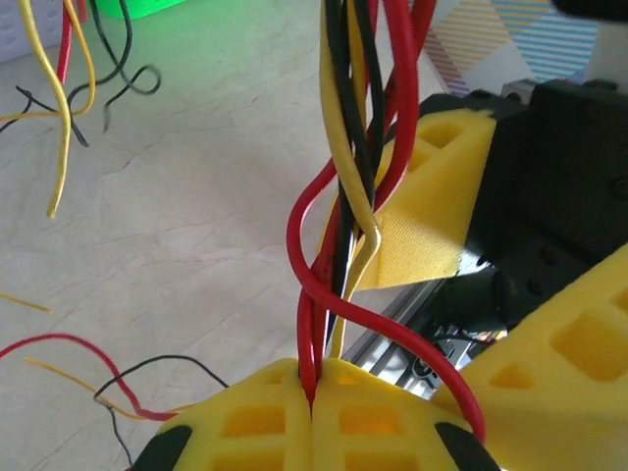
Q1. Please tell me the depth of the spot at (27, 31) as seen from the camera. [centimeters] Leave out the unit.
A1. 24.0

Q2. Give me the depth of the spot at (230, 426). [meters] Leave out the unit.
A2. 0.067

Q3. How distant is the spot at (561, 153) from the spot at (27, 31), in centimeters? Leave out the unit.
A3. 30.0

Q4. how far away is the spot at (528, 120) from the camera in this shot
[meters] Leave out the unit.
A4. 0.108

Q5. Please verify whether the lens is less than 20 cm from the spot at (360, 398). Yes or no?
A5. Yes

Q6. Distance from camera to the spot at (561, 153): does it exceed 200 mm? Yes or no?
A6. No

